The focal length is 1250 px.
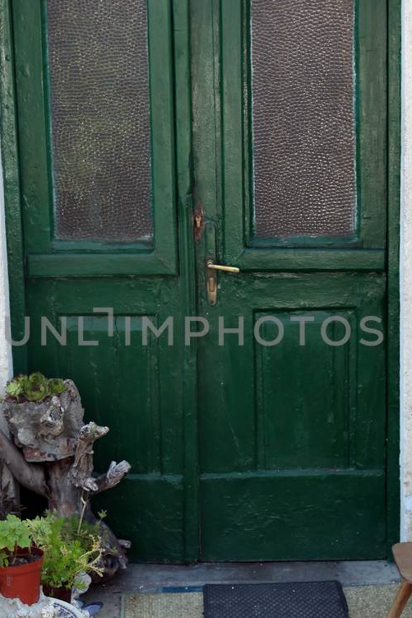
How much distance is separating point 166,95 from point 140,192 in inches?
15.7

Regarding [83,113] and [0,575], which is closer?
[0,575]

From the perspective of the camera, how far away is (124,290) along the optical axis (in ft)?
16.6

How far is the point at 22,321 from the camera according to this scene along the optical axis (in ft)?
16.5

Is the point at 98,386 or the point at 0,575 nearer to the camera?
the point at 0,575

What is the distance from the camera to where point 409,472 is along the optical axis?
16.1ft

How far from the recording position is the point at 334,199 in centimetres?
499

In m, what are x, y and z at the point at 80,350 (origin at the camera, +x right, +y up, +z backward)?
(-0.52, -0.17, -5.10)

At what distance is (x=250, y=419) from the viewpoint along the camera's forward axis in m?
5.13

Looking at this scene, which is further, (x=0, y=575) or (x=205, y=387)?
(x=205, y=387)

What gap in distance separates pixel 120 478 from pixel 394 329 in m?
1.24

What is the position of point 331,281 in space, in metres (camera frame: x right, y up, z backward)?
(0.51, 0.11, -5.02)

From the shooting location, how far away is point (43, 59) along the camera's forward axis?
16.2 ft

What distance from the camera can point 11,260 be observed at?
499cm

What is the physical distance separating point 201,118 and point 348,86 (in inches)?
23.2

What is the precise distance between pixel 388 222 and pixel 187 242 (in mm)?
801

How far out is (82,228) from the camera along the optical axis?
5050 mm

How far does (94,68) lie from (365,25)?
3.52 ft

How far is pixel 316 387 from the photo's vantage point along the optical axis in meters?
5.09

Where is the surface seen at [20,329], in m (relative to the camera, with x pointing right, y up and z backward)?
(-0.75, -0.08, -5.04)

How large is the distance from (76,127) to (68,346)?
2.92ft
